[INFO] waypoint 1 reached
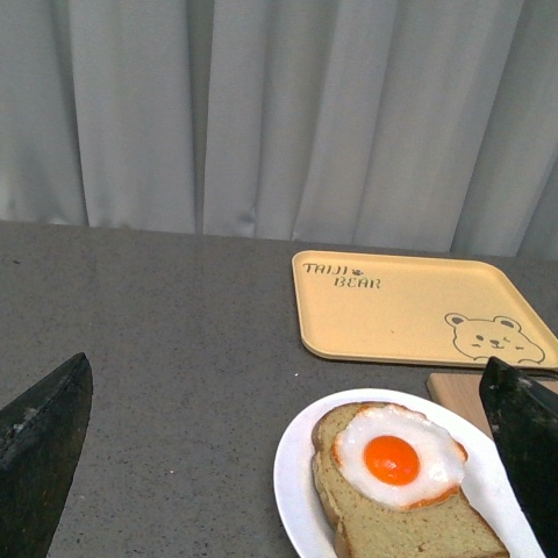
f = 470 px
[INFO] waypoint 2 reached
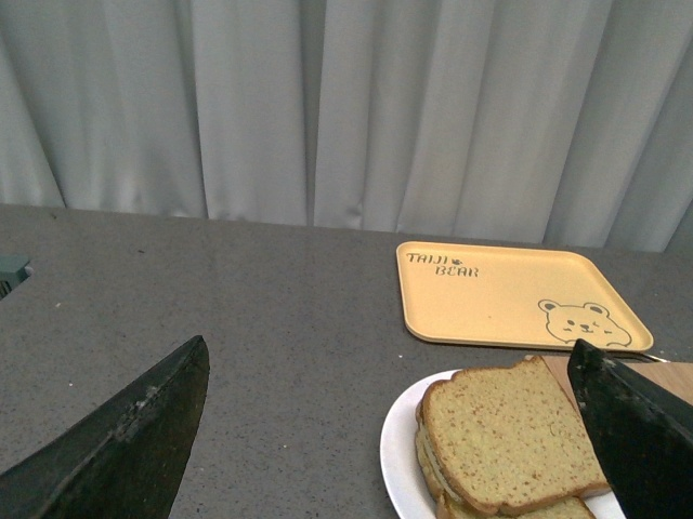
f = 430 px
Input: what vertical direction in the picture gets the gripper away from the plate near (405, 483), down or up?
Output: up
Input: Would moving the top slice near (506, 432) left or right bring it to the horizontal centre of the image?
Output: left
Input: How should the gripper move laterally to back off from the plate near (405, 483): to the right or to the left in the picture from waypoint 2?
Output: left
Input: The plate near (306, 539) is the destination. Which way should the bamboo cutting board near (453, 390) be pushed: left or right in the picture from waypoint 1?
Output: left
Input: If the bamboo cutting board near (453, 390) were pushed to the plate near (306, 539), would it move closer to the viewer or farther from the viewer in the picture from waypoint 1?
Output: closer
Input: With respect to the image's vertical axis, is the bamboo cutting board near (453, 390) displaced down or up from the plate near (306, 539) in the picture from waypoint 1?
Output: up
